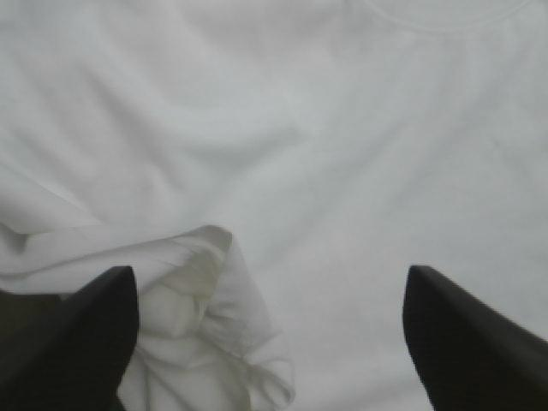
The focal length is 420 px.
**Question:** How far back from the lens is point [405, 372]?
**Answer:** About 23.2 centimeters

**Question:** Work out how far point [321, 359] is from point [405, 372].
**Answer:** About 4.8 centimeters

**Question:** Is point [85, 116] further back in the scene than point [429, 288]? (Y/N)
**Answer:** Y

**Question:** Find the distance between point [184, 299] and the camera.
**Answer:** About 20.6 centimeters

